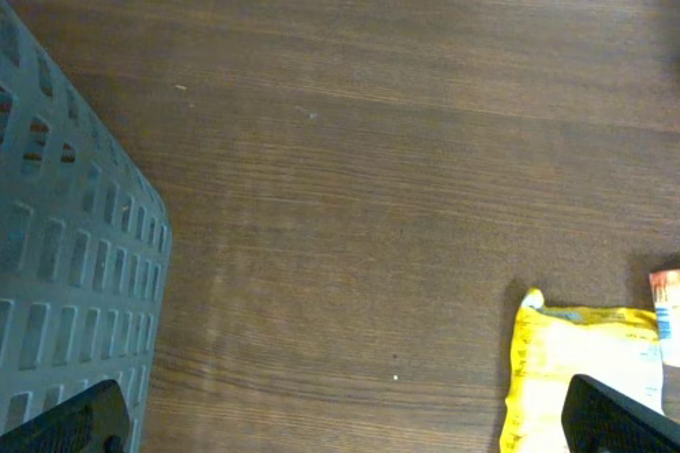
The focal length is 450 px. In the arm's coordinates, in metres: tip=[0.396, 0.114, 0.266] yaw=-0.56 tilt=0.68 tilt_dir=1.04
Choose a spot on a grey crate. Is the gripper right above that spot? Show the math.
Grey crate: pixel (41, 236)
Spot straight below the gripper: (350, 363)
Error right in the image ≈ -0.136 m
Error up in the image ≈ 0.057 m
Image right, in the arm's axes = (cos(yaw), sin(yaw)) = (cos(-0.56), sin(-0.56)) = (0.847, -0.531)
Image up, in the arm's axes = (-sin(yaw), cos(yaw)) = (0.531, 0.847)
Move = error right × image right + error up × image up = -0.136 × (0.847, -0.531) + 0.057 × (0.531, 0.847) = (-0.085, 0.120) m
Goal = tip + move = (0.396, 0.114) + (-0.085, 0.120) = (0.311, 0.234) m
Distance to move = √((-0.085)² + 0.120²) = 0.147 m
Lined up (within 0.02 m)? 0.147 ≥ 0.02, so no
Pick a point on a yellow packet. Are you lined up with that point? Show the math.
Yellow packet: pixel (572, 340)
Spot straight below the gripper: (350, 363)
Error right in the image ≈ 0.173 m
Error up in the image ≈ 0.020 m
Image right, in the arm's axes = (cos(yaw), sin(yaw)) = (cos(-0.56), sin(-0.56)) = (0.847, -0.531)
Image up, in the arm's axes = (-sin(yaw), cos(yaw)) = (0.531, 0.847)
Move = error right × image right + error up × image up = 0.173 × (0.847, -0.531) + 0.020 × (0.531, 0.847) = (0.157, -0.075) m
Goal = tip + move = (0.396, 0.114) + (0.157, -0.075) = (0.553, 0.039) m
Distance to move = √(0.157² + (-0.075)²) = 0.174 m
Lined up (within 0.02 m)? 0.174 ≥ 0.02, so no
